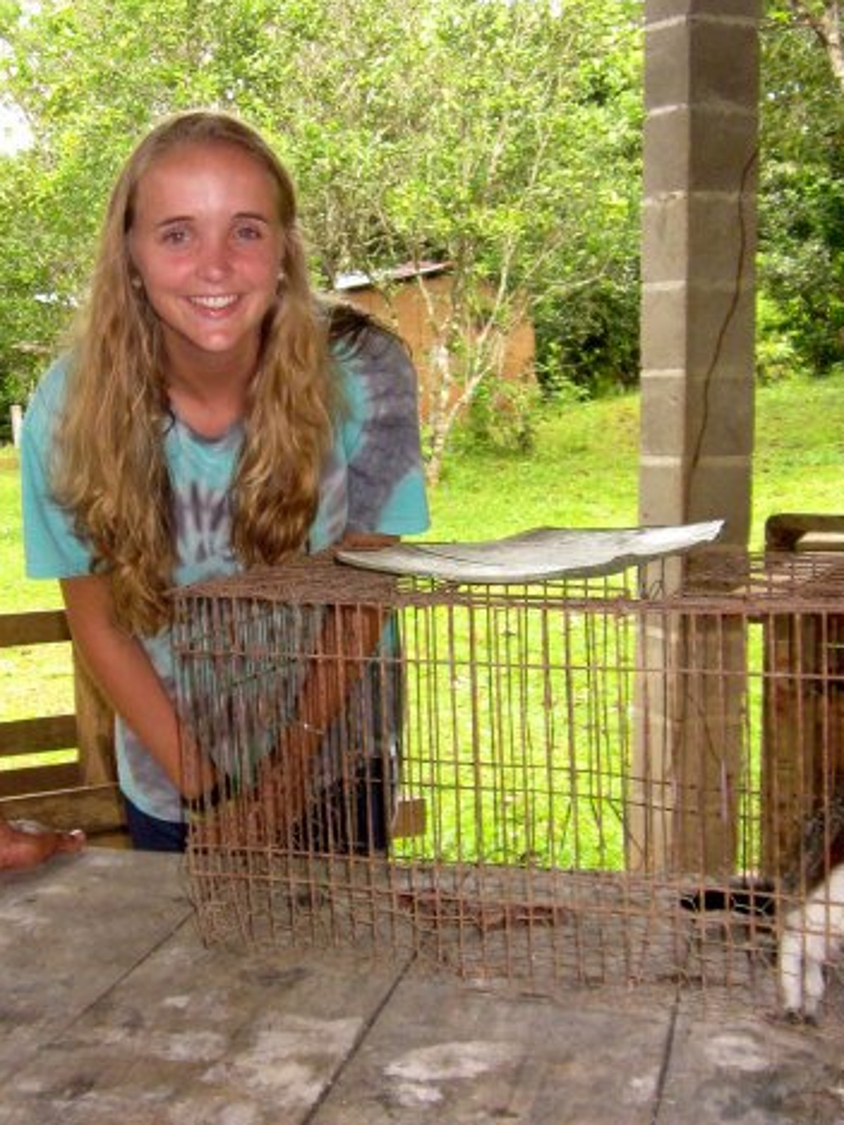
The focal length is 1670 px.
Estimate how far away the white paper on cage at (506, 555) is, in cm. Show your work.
Edge pixels: (337, 562), (711, 545)
Physical span ≈ 36.0 cm
Span in the image = √((711 − 337)² + (562 − 545)²) = 374 px
Distance = focal length × physical span / span in the image = 1670 × 36.0 / 374 = 160.7 cm
